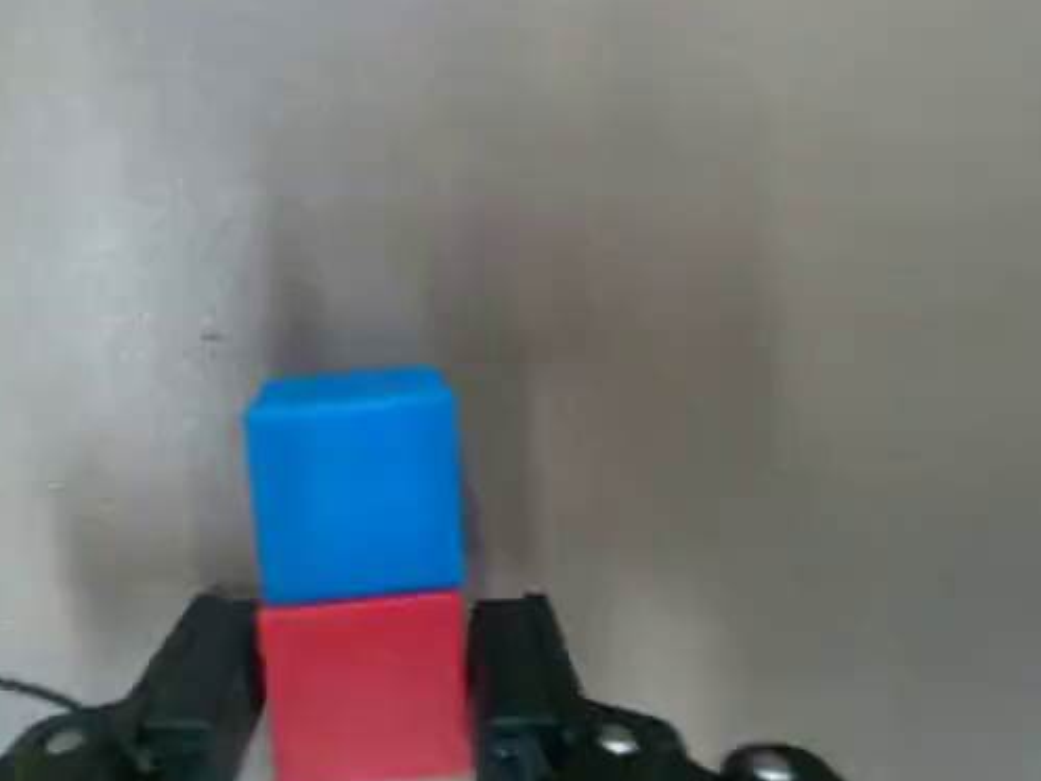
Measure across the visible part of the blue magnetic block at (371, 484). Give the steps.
Physical size ≈ 3.4 cm
Endpoints: (252, 494), (457, 477)
Size in pixels = √((457 - 252)² + (494 - 477)²) = 206 px
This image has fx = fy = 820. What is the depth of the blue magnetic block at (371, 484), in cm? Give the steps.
Distance from the camera = focal length × physical size / size in pixels = 820 × 3.4 / 206 = 13.5 cm
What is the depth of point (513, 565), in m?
0.176
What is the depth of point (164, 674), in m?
0.117
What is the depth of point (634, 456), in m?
0.175
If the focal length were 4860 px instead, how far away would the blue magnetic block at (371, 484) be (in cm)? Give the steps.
Distance from the camera = focal length × physical size / size in pixels = 4860 × 3.4 / 206 = 80.2 cm
